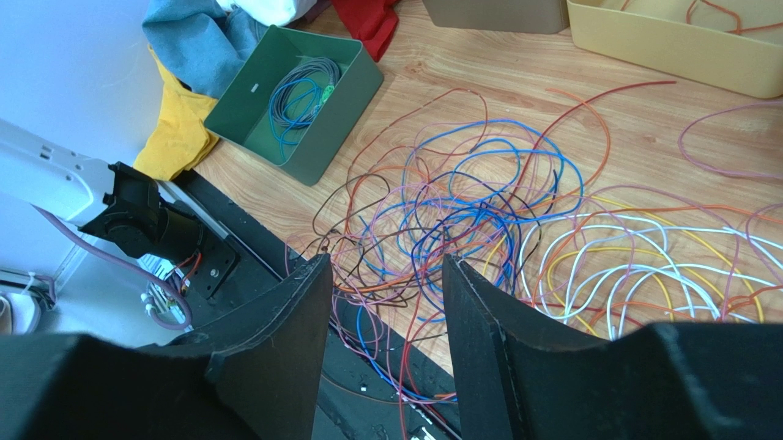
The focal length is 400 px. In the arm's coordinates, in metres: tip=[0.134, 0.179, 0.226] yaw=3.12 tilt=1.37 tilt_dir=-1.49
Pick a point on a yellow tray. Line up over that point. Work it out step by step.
Yellow tray: pixel (643, 34)
Spot straight below the gripper: (505, 344)
Gap right in the picture ≈ 0.155 m
Gap up in the picture ≈ 0.233 m
Picture right, in the arm's axes = (cos(yaw), sin(yaw)) = (cos(3.12), sin(3.12)) = (-1.000, 0.022)
Picture up, in the arm's axes = (-sin(yaw), cos(yaw)) = (-0.022, -1.000)
Move = gap right · picture right + gap up · picture up = 0.155 · (-1.000, 0.022) + 0.233 · (-0.022, -1.000) = (-0.160, -0.230) m
Target = tip + move = (0.134, 0.179) + (-0.160, -0.230) = (-0.026, -0.051) m
Distance to move = √((-0.160)² + (-0.230)²) = 0.280 m
Lined up already (within 0.02 m)? 0.280 ≥ 0.02, so no
